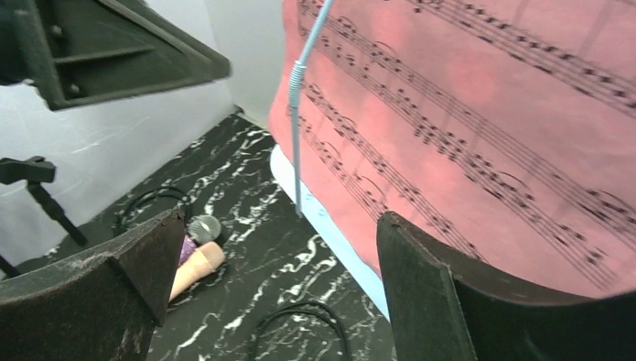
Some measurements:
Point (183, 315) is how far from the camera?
63.8 centimetres
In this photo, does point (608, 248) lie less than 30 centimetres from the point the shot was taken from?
yep
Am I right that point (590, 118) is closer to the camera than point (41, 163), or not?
yep
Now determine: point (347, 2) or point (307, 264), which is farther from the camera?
point (307, 264)
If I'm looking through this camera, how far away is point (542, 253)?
13.2 centimetres
